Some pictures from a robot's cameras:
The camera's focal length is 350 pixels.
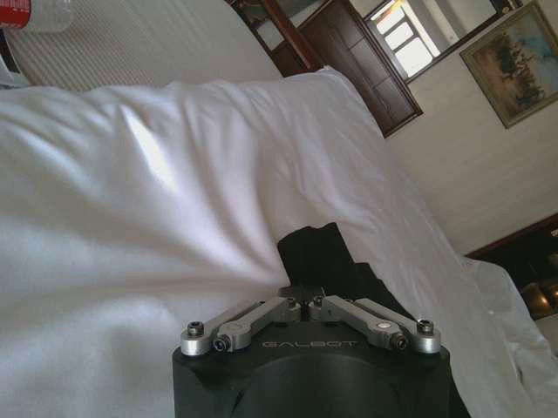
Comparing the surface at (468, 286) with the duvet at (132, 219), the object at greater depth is the surface at (468, 286).
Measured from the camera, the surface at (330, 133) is 62.4 centimeters away.
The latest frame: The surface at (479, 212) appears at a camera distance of 335.9 centimeters.
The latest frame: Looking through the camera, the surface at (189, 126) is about 24.9 centimeters away.
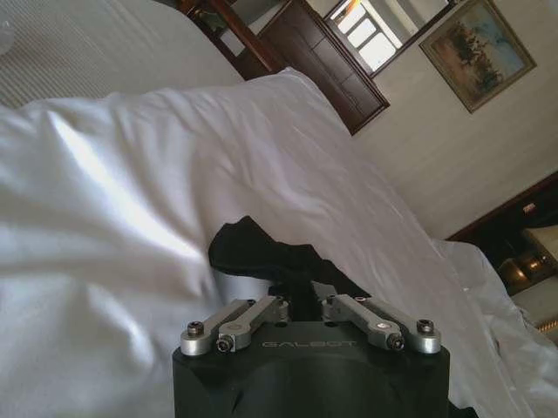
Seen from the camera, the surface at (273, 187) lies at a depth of 44.7 centimeters.
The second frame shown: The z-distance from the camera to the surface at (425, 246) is 109.9 centimeters.
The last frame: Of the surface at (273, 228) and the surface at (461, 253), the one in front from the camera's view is the surface at (273, 228).
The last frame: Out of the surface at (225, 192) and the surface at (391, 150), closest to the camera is the surface at (225, 192).
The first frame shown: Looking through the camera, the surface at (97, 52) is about 48.9 centimeters away.
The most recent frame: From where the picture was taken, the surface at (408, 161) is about 341.3 centimeters away.
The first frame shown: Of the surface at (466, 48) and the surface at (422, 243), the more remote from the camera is the surface at (466, 48).
